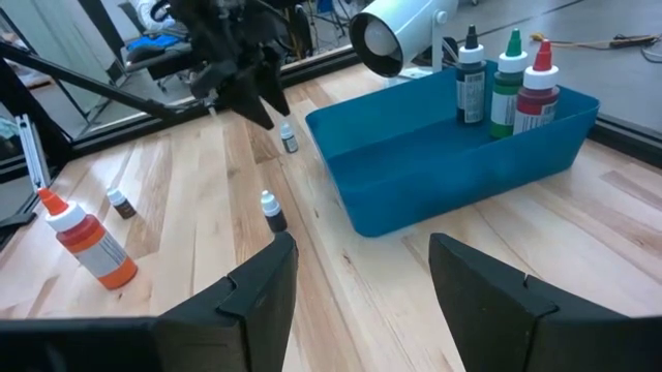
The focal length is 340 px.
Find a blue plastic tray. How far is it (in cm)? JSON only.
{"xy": [378, 137], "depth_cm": 45.9}
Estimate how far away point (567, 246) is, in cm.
26.9
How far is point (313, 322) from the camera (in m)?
0.265
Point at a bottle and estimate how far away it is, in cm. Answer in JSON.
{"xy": [84, 237], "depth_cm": 30.7}
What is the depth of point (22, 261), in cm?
42.3
